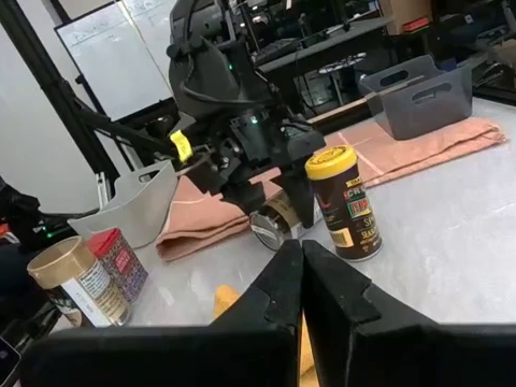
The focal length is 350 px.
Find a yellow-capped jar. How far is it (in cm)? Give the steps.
Pixel: (345, 204)
Opposite edges: (328, 148), (359, 260)
Size in the image = sqrt((359 - 328)^2 + (260 - 148)^2) = 116 px
True size ≈ 11.8 cm
Depth = focal length * true size / size in the image = 350 * 11.8 / 116 = 35.6 cm
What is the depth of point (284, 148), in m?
0.341
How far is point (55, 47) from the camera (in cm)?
283.8
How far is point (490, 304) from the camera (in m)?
0.260
